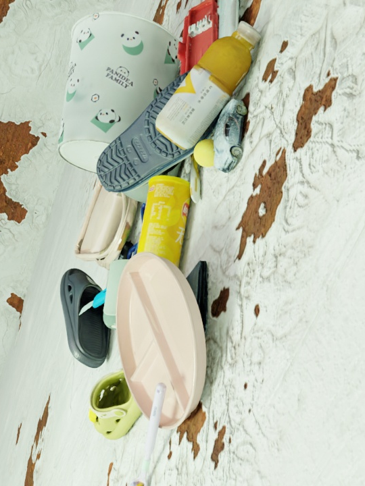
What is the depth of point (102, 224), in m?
1.22
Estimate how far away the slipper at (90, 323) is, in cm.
129.1
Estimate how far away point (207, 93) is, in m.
0.84
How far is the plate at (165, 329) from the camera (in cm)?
80.8
